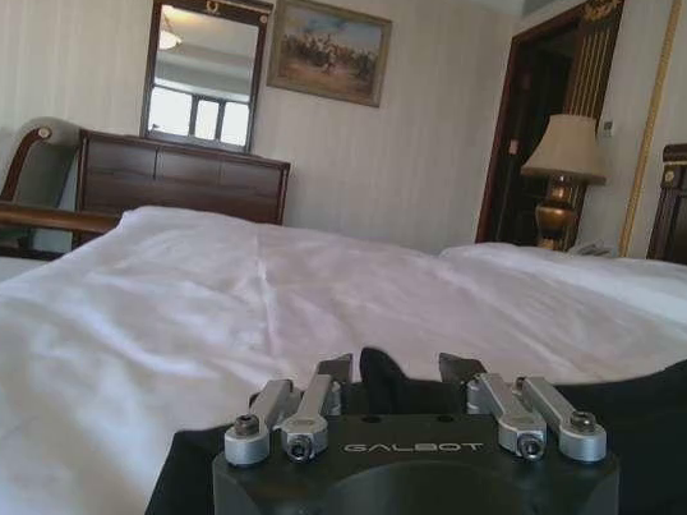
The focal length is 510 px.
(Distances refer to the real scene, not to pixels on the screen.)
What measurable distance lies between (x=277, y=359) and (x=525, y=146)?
3.69 m

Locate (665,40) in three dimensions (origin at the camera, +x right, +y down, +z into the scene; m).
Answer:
(1.539, -1.038, 2.298)

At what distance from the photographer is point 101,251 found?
832 millimetres

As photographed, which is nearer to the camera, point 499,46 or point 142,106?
point 142,106

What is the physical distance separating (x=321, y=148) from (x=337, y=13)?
0.93 metres

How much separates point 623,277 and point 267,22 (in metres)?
2.98

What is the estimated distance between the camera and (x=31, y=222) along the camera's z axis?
4.844 feet

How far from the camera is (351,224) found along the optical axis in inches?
146.43

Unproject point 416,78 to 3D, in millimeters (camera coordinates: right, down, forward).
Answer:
(542, -1311, 3656)

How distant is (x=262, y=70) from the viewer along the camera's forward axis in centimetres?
341.3

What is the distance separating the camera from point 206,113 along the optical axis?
3.38m

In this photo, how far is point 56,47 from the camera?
10.374 feet

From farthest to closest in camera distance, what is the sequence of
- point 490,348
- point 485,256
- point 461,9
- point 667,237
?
point 461,9 → point 667,237 → point 485,256 → point 490,348

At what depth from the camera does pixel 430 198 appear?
3818 mm

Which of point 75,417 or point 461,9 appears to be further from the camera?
point 461,9

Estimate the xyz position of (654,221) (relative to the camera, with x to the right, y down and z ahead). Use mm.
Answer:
(1403, -161, 2182)

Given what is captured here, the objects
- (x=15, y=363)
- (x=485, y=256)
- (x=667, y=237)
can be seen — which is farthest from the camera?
(x=667, y=237)

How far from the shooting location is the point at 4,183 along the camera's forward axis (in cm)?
254.8

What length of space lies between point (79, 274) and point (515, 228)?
3574 mm

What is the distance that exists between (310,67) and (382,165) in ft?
2.78

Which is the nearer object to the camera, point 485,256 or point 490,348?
point 490,348

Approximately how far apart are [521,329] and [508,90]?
3412 millimetres

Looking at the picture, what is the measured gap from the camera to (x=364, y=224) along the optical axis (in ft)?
12.27
